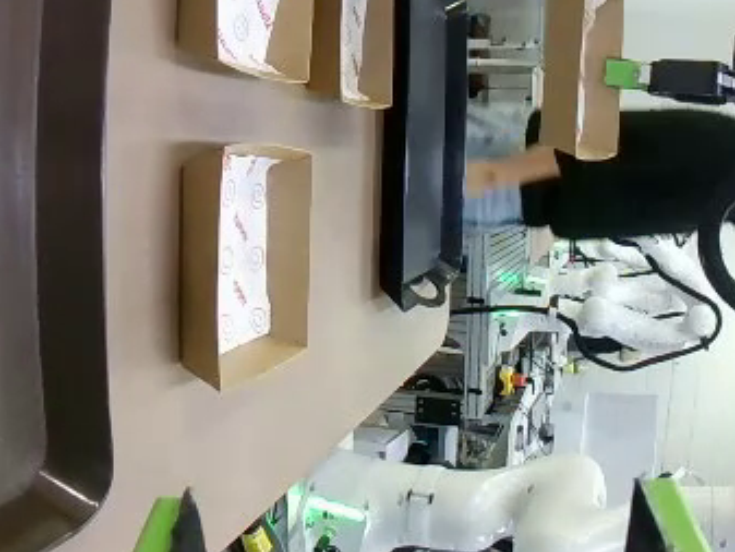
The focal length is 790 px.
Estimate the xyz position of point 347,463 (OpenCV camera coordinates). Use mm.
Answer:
(-29, 260, 1074)

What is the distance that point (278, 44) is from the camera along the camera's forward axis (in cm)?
53.6

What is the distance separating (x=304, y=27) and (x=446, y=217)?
523mm

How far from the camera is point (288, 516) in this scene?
3.200ft

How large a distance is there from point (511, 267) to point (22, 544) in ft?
9.295

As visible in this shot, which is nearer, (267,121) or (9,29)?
(9,29)

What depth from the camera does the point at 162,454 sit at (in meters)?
0.445

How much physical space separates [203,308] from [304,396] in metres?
0.224

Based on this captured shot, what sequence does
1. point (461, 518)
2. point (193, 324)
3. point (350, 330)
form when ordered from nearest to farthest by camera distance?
point (193, 324) → point (350, 330) → point (461, 518)

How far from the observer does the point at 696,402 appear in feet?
12.664

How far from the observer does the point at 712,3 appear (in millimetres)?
3704

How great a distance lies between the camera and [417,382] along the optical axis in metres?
2.856

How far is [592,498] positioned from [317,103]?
0.638m

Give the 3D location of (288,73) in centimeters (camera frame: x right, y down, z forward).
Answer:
(-5.7, -14.3, 54.5)

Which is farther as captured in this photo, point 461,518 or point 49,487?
point 461,518

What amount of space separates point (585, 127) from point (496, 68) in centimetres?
332.9

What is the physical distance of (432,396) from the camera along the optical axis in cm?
280.1

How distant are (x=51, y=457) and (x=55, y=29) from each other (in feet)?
0.638

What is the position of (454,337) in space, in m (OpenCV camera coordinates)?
(0.300, 0.212, 2.716)

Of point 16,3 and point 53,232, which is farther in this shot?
point 53,232

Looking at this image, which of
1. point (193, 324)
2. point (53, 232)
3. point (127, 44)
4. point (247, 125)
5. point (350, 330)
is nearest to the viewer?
point (53, 232)

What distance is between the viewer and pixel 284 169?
1.830 feet

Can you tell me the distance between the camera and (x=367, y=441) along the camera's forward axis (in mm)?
2482
